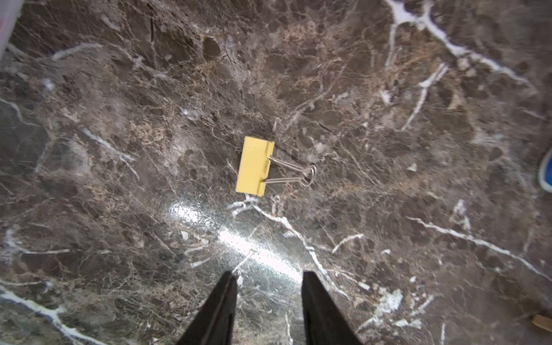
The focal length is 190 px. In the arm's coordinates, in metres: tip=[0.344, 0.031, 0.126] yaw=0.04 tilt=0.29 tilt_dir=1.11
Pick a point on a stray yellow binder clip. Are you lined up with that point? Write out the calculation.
Stray yellow binder clip: pixel (257, 151)
Going straight down, the gripper lands at: (254, 199)
Gap right in the image ≈ 0.003 m
Gap up in the image ≈ 0.049 m
Image right, in the arm's axes = (cos(yaw), sin(yaw)) = (cos(0.04), sin(0.04)) = (0.999, 0.040)
Image up, in the arm's axes = (-sin(yaw), cos(yaw)) = (-0.040, 0.999)
Move = gap right × image right + gap up × image up = 0.003 × (0.999, 0.040) + 0.049 × (-0.040, 0.999) = (0.001, 0.049) m
Goal = tip + move = (0.344, 0.031) + (0.001, 0.049) = (0.345, 0.080) m
Length of the move = √(0.001² + 0.049²) = 0.049 m
Lined up (within 0.02 m)? 0.049 ≥ 0.02, so no
